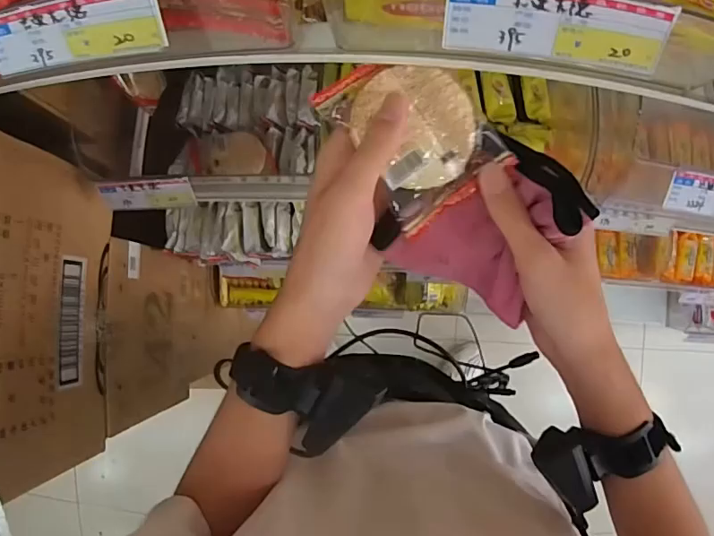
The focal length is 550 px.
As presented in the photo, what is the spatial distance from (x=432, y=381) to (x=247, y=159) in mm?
393

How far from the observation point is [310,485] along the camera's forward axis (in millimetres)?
370

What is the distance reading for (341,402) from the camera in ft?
1.135

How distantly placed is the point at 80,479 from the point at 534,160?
69.15 inches

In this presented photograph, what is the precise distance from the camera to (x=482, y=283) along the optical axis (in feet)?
1.193

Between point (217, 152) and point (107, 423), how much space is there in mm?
381

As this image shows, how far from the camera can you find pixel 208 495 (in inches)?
13.83

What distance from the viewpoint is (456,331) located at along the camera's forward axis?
1527 millimetres

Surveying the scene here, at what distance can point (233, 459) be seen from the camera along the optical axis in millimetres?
350

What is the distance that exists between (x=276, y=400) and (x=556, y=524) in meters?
0.214

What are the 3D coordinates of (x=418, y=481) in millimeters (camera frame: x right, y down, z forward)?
(46, 157, 385)

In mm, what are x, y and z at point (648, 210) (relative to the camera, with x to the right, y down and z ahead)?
(289, -65, 494)

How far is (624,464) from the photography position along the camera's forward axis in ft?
1.090

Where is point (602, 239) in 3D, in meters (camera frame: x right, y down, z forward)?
(0.391, -0.054, 0.823)

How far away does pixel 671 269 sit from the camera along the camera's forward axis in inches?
30.83

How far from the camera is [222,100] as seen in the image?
74.7 cm
